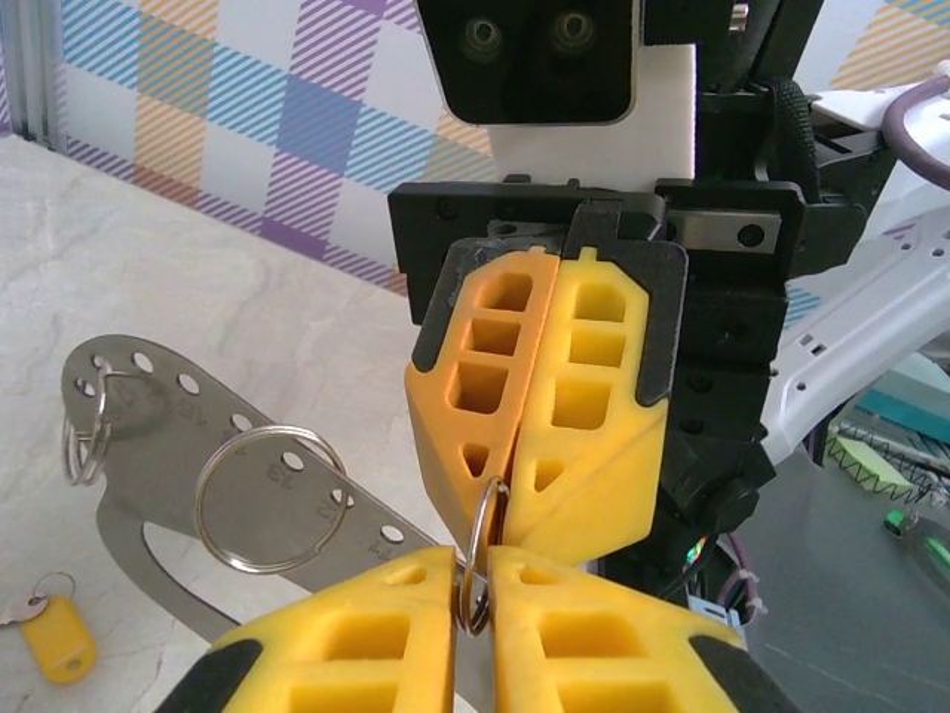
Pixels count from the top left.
### In the left-right direction, how far is the small key at 24,608 from the fingers? (in inches) Answer in a sentence.
Seen from the wrist camera, the small key at 24,608 is offset from the fingertips by 8.8 in to the left.

### Vertical misalignment, gripper frame, to the small key at 24,608: how much and which way? (in inches) Answer in a sentence.
Looking through the wrist camera, the vertical separation between the gripper's forward line and the small key at 24,608 is 6.6 in down.

### Moving forward 7 in along where it's aimed, does the hand stay short of the small key at 24,608?
Nope.

